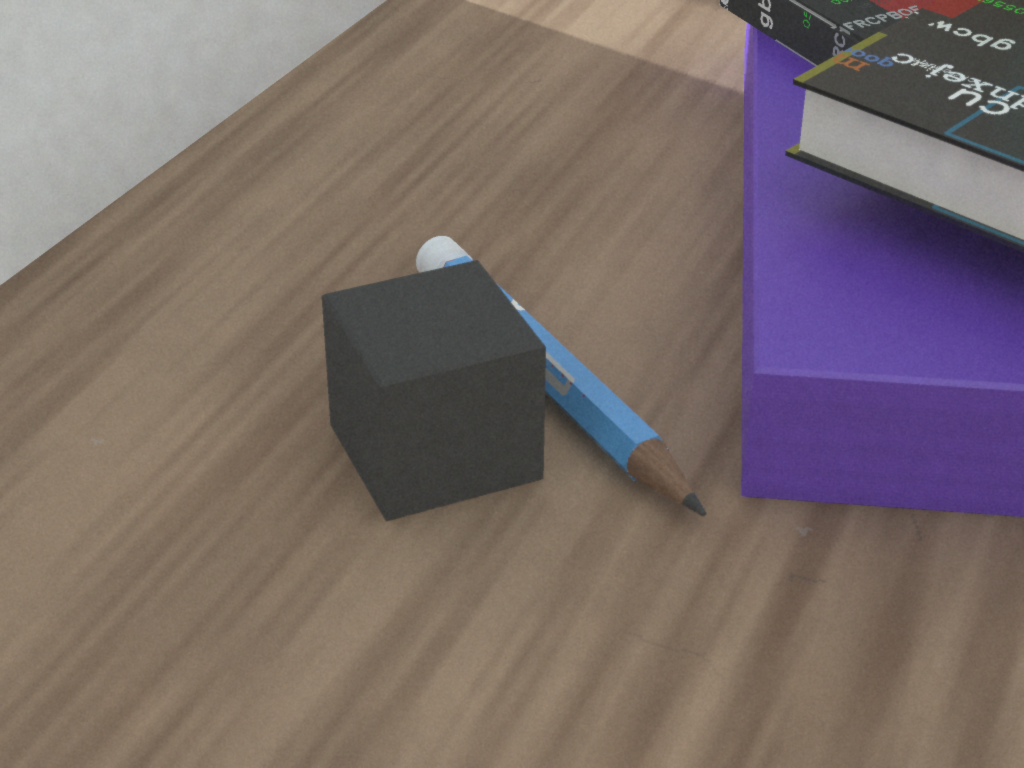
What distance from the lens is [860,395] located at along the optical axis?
0.928ft

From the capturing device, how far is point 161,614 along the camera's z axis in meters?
0.28

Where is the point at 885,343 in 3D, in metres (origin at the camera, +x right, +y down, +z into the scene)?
(0.060, -0.007, 0.288)

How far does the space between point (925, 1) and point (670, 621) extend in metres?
0.16

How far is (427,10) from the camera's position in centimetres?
45.6

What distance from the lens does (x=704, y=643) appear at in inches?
10.63

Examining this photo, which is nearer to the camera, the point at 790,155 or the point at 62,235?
the point at 790,155

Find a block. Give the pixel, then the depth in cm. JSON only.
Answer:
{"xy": [435, 388], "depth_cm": 28.1}

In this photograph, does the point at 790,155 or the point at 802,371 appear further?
the point at 790,155

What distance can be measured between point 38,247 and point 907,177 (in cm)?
17.2

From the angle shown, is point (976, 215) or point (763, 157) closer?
point (976, 215)

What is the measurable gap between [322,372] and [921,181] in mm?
112

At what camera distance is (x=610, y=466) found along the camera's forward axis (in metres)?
0.30

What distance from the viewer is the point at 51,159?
354 millimetres

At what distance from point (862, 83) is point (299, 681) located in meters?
0.14

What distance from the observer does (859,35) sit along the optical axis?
1.169 feet

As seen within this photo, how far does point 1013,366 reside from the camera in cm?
28.3

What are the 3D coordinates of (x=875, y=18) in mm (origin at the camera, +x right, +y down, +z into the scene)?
(74, -74, 363)
